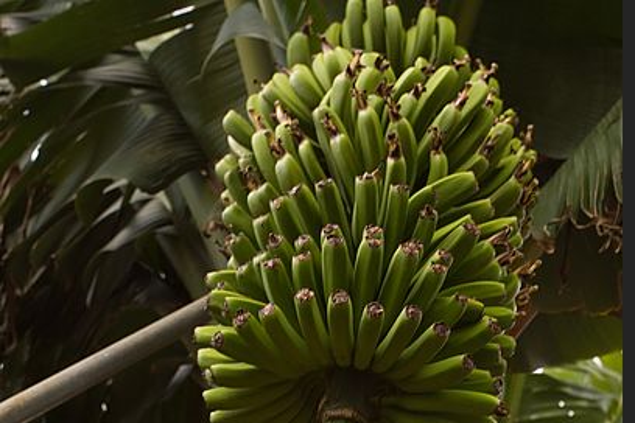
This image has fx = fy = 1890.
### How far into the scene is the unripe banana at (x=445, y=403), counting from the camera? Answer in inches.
71.0 inches

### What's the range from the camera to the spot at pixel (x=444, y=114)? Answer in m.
1.920 meters

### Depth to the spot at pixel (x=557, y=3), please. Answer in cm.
259.6 centimeters

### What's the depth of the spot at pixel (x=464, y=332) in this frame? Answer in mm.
1813 millimeters

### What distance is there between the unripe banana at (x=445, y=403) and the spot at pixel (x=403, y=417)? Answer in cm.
4.2 centimeters

